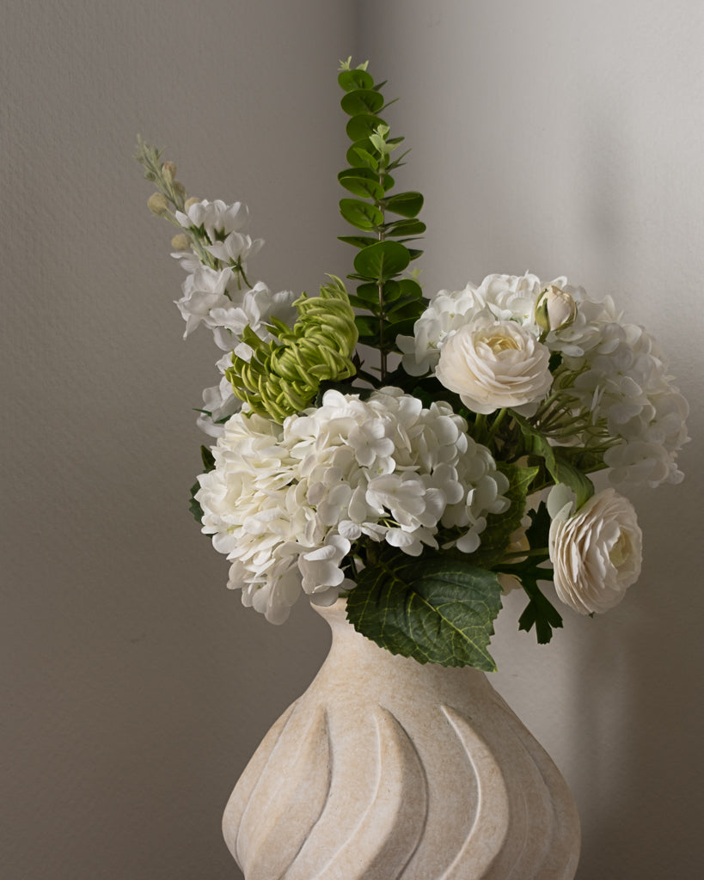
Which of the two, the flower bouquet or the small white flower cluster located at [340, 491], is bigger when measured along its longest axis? flower bouquet
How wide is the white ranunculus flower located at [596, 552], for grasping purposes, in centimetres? 7.0
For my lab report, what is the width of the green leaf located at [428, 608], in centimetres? 7.9
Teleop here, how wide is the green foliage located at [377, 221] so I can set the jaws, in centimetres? 4.5
